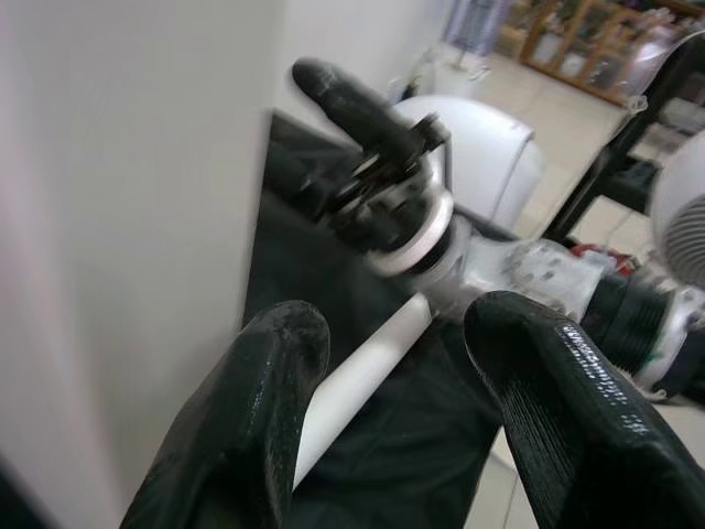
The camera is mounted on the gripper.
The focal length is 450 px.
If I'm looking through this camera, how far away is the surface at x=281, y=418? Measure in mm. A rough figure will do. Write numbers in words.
Sixty-eight millimetres.
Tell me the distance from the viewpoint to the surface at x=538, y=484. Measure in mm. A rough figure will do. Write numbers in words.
Seventy millimetres.
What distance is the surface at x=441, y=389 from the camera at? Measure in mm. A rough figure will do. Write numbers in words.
Three hundred forty-one millimetres.
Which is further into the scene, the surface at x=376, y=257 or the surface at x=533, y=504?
The surface at x=376, y=257.
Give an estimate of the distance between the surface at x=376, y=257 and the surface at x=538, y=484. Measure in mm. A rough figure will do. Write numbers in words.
Two hundred forty millimetres.
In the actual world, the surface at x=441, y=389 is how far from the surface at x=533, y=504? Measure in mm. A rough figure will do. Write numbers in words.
Two hundred seventy-eight millimetres.
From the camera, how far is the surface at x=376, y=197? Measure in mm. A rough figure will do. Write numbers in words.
Two hundred seventy-seven millimetres.
